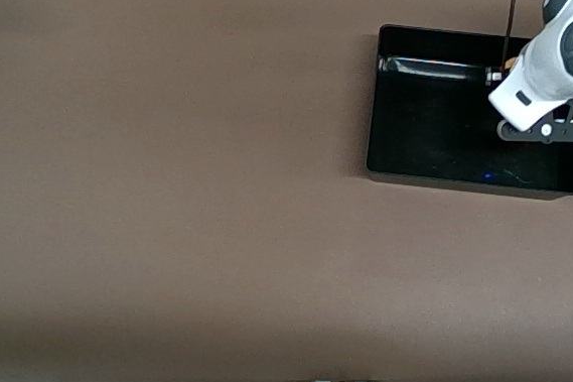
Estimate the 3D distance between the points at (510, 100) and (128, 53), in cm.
67.3
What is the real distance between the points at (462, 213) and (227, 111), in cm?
42.4
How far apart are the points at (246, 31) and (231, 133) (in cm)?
18.6
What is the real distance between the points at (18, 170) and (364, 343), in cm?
62.1
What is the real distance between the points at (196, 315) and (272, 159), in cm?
26.5
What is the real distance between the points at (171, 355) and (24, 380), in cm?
21.5
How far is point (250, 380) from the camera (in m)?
0.967
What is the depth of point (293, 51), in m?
1.142
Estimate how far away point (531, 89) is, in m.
0.813
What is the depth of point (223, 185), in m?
1.064
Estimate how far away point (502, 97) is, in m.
0.824
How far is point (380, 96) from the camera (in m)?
1.101
